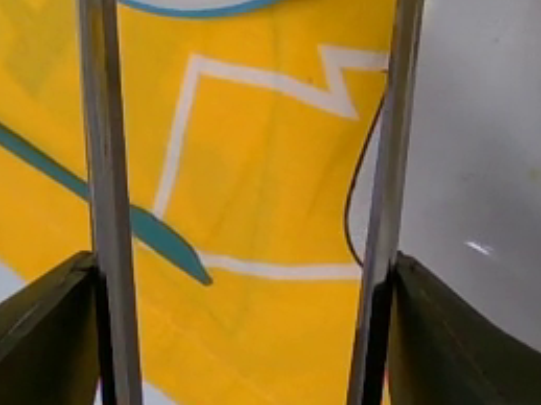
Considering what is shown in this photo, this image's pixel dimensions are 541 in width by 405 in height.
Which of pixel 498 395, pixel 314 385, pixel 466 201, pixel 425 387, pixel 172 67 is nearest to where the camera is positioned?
pixel 498 395

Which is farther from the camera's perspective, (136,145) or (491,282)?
(136,145)

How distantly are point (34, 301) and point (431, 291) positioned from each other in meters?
0.058

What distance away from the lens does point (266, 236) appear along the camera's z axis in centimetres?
32.1

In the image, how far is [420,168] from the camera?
0.259 meters

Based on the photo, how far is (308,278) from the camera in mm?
317

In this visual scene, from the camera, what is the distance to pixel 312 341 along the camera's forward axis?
0.328 m

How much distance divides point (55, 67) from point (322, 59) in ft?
0.445

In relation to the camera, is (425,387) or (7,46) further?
(7,46)

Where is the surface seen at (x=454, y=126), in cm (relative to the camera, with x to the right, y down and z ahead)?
(5.6, -2.3, 24.9)

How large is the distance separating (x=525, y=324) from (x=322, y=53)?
0.110m

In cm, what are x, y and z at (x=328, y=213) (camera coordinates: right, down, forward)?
(2.1, 0.4, 30.0)

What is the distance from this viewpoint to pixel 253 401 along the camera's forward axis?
0.361 meters

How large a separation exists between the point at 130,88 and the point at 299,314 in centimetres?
11.4

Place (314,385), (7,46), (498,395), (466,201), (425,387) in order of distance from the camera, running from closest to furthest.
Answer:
(498,395) < (425,387) < (466,201) < (314,385) < (7,46)

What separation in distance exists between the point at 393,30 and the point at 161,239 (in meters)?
0.148

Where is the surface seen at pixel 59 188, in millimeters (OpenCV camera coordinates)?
(-97, -6, 380)

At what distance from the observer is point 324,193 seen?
0.297 metres

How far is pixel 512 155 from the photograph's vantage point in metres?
0.246

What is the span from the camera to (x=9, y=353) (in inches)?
3.84

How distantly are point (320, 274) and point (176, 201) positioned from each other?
0.231ft

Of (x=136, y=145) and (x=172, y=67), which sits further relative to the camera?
(x=136, y=145)

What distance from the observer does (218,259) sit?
34.0 cm
